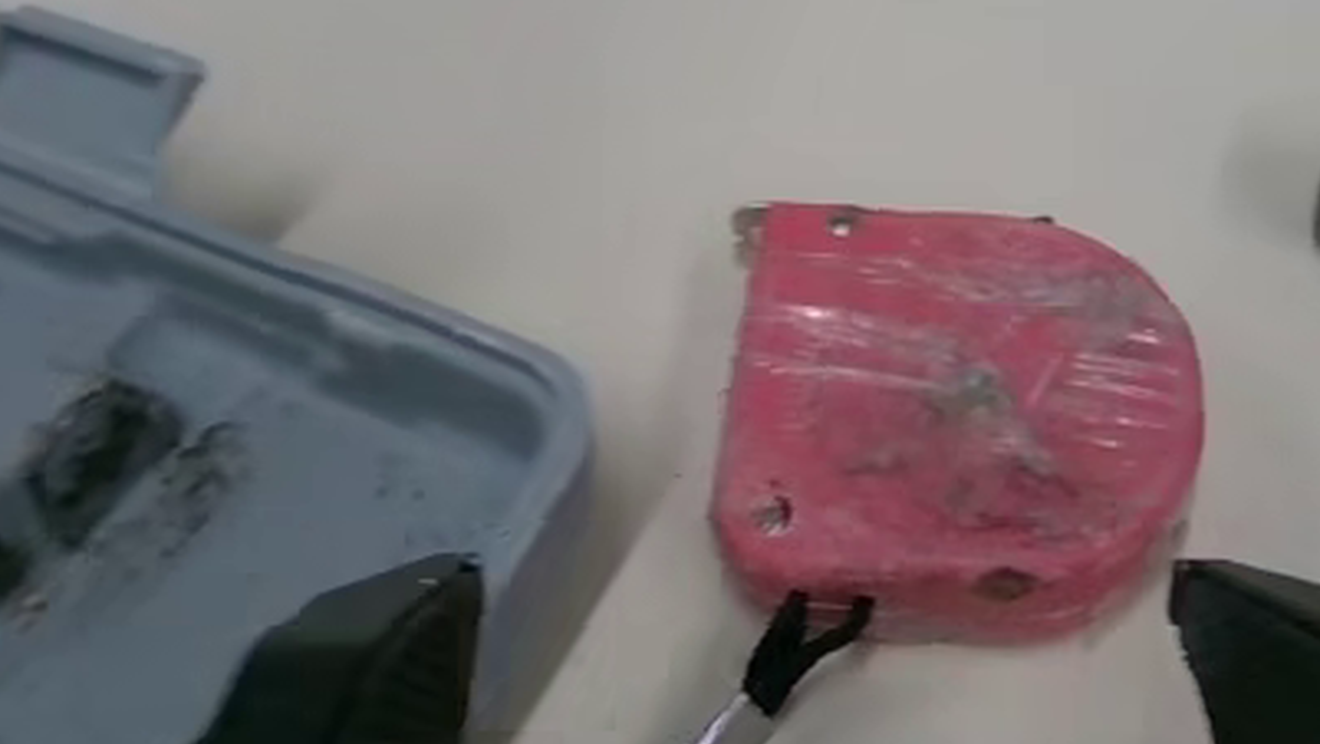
What would you say the width of the pink tape measure at (966, 393) is? 5.5 cm.
